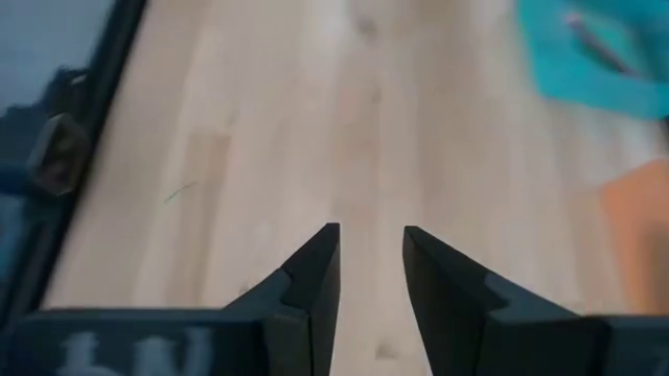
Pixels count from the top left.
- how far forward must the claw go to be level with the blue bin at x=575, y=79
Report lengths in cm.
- 34.2 cm more.
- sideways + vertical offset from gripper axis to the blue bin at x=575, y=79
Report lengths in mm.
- You'd move 289 mm to the right and 34 mm up.
